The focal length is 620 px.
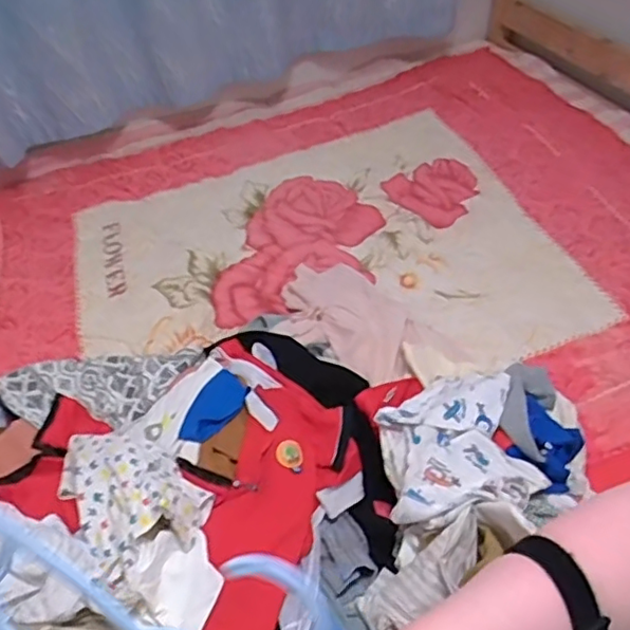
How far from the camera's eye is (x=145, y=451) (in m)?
0.980

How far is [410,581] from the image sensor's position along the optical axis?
0.854 m

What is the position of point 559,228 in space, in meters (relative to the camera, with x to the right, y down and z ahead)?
(0.587, -0.207, 1.479)

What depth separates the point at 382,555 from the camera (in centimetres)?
99.3

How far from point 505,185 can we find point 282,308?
0.684 m

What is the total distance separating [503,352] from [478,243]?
0.326 m

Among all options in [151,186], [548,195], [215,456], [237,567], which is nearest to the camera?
[237,567]

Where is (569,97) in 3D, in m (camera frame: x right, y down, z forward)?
(0.740, -0.632, 1.793)

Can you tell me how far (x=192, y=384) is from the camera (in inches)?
44.25

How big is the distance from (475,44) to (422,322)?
121.1cm

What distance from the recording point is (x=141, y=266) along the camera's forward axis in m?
1.514

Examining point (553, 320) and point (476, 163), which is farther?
point (476, 163)

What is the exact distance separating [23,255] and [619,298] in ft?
4.696

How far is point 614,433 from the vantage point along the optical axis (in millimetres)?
1113

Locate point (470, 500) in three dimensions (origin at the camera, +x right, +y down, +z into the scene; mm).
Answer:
(214, 255, 847)

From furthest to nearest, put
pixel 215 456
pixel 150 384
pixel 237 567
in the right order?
1. pixel 150 384
2. pixel 215 456
3. pixel 237 567

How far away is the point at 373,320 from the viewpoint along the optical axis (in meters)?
1.257

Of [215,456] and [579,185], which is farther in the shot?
[579,185]

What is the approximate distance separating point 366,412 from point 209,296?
1.757 feet

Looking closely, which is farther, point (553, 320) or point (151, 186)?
point (151, 186)

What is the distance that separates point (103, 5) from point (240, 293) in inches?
32.35

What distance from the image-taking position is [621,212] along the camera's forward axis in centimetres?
149.2

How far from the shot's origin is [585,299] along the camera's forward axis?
1.312 m
